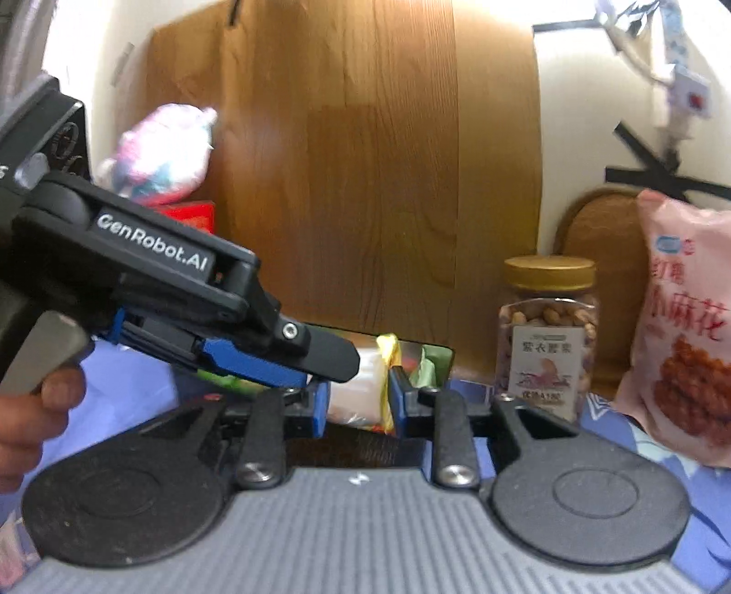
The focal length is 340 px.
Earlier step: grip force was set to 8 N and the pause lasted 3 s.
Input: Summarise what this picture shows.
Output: A black and grey gripper, with a hand visible at the left, faces a container of packets, a gold-lidded jar and a pink snack bag in front of wooden boards.
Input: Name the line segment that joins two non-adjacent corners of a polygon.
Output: A diagonal
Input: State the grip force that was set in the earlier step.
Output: 8 N
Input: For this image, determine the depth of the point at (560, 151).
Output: 11.1 inches
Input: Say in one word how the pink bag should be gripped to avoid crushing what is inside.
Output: Gently
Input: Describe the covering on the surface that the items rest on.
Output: Blue patterned covering
